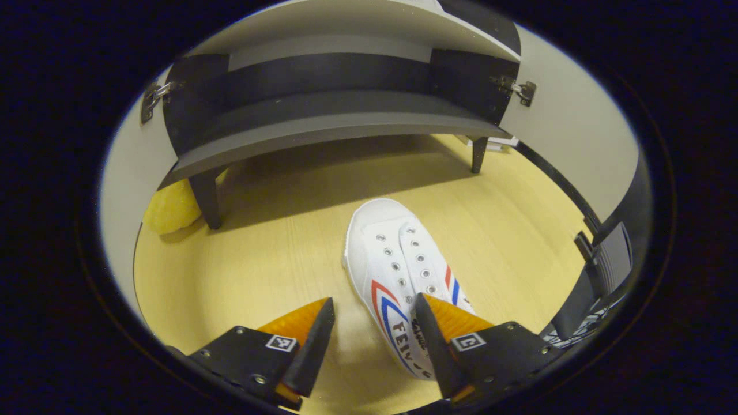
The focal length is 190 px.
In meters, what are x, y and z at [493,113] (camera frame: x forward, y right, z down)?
(0.240, 0.233, -0.204)

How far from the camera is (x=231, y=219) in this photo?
21.2 centimetres

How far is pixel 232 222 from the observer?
0.210 metres

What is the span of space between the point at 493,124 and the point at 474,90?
0.317 feet

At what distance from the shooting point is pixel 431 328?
87 millimetres

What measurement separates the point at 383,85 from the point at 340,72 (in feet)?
0.337

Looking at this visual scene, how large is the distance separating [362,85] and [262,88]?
212mm

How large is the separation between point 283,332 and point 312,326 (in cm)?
1.9

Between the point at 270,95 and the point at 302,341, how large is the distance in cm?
42.0

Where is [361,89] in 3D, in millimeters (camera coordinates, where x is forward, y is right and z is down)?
(315, -16, -295)

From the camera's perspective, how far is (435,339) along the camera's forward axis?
7.5cm

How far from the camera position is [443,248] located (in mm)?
210

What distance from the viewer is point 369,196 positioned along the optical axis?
0.859ft

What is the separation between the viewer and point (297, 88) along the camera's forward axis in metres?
0.270

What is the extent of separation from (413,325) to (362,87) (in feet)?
1.501

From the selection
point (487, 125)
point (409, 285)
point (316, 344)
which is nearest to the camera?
point (316, 344)

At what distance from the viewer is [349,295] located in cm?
16.5

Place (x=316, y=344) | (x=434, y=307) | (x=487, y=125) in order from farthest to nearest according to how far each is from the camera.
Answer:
(x=487, y=125) > (x=434, y=307) > (x=316, y=344)

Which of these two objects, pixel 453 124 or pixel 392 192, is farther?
pixel 392 192

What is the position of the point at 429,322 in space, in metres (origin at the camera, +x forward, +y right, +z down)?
(0.094, 0.039, 0.083)

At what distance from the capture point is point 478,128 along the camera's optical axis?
0.664ft

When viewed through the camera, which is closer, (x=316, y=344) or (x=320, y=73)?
(x=316, y=344)

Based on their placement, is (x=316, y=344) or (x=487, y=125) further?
(x=487, y=125)
